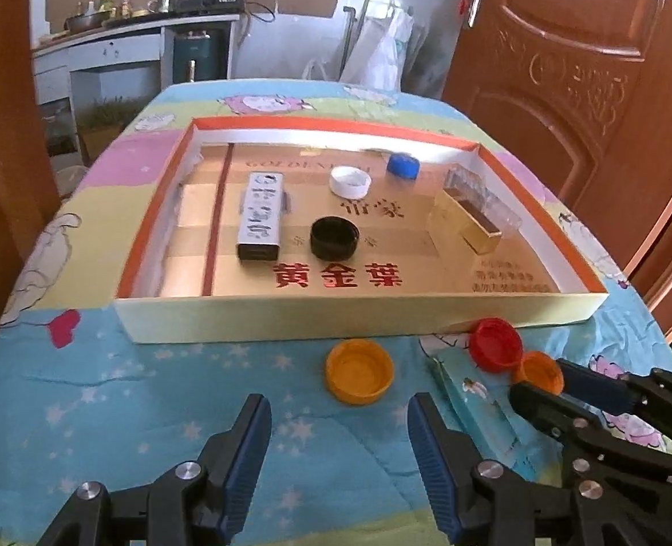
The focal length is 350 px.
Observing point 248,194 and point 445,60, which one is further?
point 445,60

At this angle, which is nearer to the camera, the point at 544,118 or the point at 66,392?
the point at 66,392

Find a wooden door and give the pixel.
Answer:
(602, 26)

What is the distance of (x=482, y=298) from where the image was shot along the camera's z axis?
168mm

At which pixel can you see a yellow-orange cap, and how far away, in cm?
(359,371), 15.3 cm

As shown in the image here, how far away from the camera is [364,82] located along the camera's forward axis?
4.375 feet

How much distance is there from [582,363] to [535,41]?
823mm

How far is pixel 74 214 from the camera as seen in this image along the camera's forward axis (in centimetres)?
20.8

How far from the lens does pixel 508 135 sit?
774mm

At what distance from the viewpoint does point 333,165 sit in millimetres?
304

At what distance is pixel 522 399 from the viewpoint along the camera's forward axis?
0.15m

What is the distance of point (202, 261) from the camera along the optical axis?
19.6cm

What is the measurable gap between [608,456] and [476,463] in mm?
71

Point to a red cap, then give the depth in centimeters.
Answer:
(497, 343), 17.5 centimeters

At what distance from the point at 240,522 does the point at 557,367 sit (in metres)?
0.17

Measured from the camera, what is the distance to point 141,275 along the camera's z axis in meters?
0.16

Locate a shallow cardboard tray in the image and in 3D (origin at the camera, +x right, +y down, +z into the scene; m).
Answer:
(357, 312), at (0.010, 0.018, 0.159)

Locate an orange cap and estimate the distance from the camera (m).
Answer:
[540, 372], 0.162 m

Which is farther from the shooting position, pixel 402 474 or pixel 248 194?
pixel 248 194

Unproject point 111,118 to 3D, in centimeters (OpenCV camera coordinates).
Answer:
(-118.2, -85.8, 145.7)

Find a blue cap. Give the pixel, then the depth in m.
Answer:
[400, 166], 0.308 m

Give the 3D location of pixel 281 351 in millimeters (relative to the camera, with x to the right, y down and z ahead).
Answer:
(-26, 37, 162)

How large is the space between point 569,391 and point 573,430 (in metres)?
0.06
